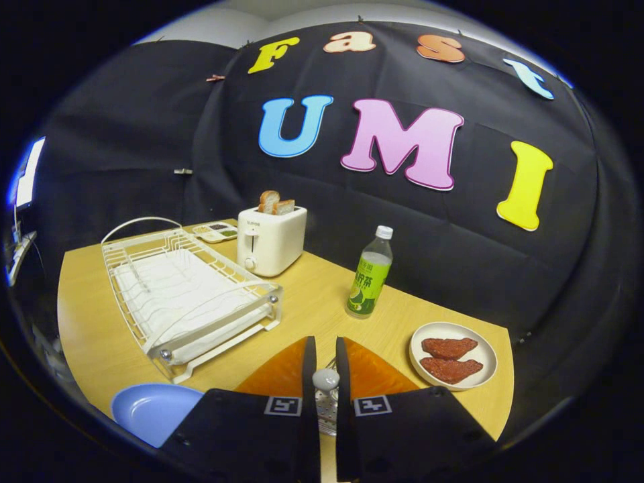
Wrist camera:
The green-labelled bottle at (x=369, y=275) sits 37.1 cm from the camera.
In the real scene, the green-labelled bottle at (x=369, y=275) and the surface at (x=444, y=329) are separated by 21.0 cm, point to point.
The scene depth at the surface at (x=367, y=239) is 66.9 cm.
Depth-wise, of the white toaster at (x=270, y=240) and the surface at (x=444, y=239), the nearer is the white toaster at (x=270, y=240).
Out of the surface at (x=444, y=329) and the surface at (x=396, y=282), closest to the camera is the surface at (x=444, y=329).
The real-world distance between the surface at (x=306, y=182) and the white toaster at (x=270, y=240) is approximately 35.7 cm.
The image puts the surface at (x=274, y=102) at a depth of 70.9 cm.
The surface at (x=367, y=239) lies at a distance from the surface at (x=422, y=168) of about 30.2 cm.
